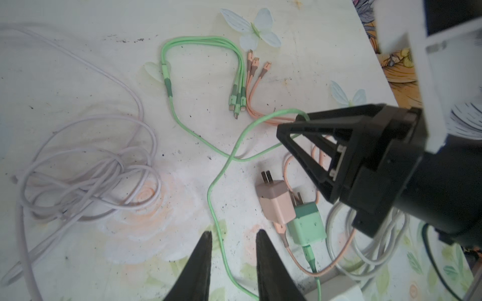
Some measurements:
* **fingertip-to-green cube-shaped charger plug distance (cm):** 16.9
